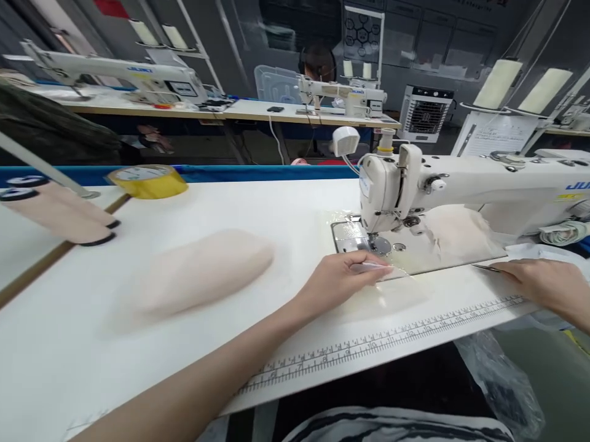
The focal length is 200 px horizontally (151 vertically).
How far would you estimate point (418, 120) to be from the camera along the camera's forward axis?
1827 mm

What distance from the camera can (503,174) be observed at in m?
0.16

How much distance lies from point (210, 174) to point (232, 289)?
0.54 metres

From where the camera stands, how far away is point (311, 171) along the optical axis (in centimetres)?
68.2

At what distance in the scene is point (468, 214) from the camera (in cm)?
33.9

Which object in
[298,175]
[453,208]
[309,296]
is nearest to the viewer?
[309,296]

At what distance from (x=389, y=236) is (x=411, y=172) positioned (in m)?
0.24

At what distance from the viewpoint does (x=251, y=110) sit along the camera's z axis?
133.4 cm

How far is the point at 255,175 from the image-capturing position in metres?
0.71

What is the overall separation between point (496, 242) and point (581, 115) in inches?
109.14

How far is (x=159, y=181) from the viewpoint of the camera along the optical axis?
0.56 metres

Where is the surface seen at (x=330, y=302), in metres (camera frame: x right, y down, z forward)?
(0.036, 0.116, 0.216)

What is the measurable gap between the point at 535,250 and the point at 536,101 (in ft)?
1.57

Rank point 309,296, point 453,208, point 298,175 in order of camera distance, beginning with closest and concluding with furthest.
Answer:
point 309,296
point 453,208
point 298,175

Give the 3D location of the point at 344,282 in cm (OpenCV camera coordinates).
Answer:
(5.2, 9.2, 22.0)

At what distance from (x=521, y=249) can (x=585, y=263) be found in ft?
0.42

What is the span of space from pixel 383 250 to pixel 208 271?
0.835 feet

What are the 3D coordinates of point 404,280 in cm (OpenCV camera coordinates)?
(15.9, 12.6, 27.0)

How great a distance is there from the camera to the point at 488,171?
0.17 m

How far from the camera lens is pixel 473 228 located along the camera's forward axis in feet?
1.00

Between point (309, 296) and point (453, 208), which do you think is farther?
point (453, 208)
